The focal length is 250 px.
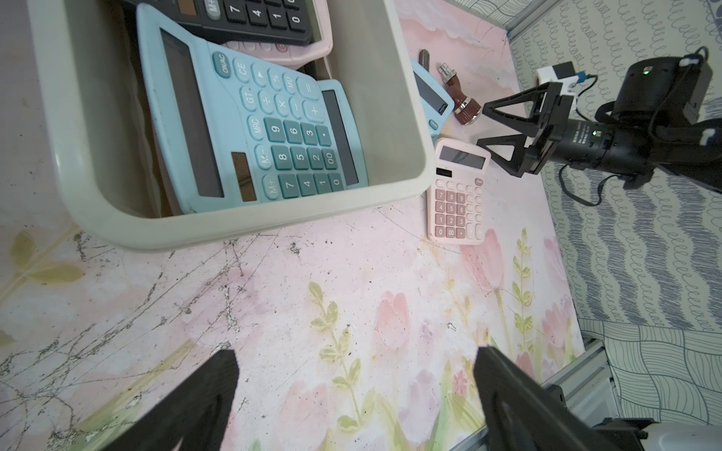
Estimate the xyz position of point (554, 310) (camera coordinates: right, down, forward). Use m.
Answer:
(0.389, 0.167, 0.496)

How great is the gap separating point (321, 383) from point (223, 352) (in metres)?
0.217

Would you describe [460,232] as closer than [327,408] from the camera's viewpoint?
No

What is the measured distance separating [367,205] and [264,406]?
0.216 meters

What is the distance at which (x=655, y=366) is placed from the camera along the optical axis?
0.491m

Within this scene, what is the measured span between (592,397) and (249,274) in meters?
0.669

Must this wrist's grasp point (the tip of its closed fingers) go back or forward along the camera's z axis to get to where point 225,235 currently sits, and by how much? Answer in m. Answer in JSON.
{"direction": "forward", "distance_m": 0.030}

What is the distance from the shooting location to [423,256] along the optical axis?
36.9 cm

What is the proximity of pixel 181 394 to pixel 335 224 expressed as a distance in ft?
0.807

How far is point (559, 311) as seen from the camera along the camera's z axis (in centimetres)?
50.3

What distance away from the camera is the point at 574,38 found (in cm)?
56.4

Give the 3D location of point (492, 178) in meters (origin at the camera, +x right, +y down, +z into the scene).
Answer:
(0.258, -0.074, 0.482)

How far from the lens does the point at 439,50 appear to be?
479 mm

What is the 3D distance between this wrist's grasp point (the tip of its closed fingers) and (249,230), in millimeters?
80

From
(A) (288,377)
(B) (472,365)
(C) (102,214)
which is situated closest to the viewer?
(C) (102,214)

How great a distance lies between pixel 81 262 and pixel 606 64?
0.870 meters

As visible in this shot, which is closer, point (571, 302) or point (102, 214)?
point (102, 214)

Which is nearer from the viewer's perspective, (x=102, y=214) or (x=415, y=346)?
(x=102, y=214)

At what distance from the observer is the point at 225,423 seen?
3.51 inches

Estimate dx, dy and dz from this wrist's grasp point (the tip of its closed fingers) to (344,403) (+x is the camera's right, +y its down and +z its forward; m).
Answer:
(-0.013, 0.138, 0.183)

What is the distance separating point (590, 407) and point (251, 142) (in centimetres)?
71.6

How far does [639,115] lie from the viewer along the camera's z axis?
0.313 meters

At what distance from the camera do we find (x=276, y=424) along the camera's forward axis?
0.245m

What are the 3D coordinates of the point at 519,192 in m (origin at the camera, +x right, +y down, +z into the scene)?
(0.330, -0.052, 0.514)

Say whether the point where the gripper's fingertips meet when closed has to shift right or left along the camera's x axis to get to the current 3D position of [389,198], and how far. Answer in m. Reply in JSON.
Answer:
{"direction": "right", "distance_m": 0.023}

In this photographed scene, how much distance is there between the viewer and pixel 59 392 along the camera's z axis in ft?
0.610

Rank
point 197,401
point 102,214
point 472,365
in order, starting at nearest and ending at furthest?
point 197,401 < point 102,214 < point 472,365
